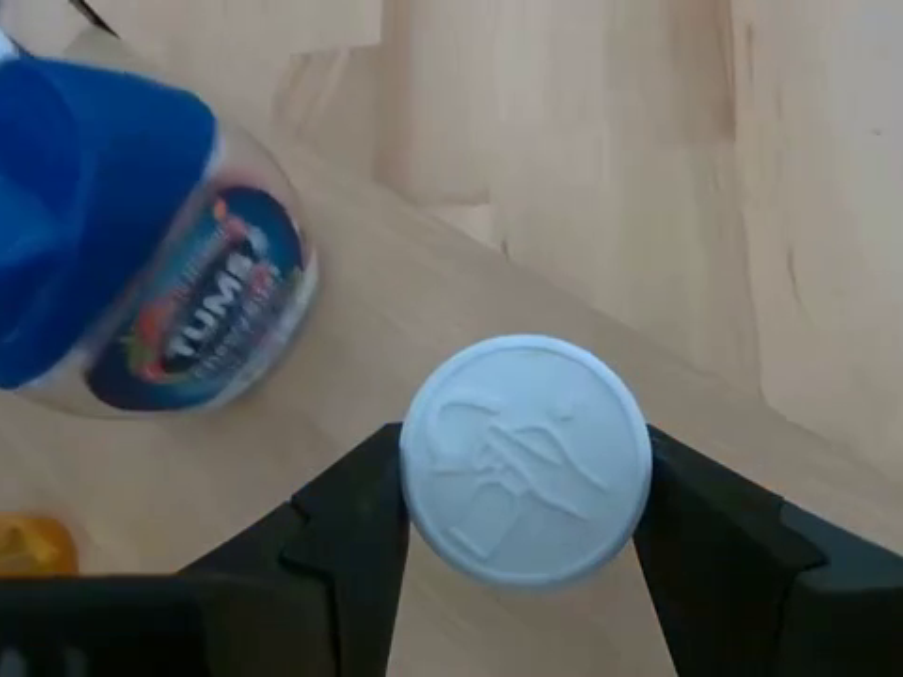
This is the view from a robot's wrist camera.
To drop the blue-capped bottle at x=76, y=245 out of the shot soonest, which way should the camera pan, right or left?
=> right
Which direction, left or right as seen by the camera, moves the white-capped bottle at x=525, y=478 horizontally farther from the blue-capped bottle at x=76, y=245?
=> right
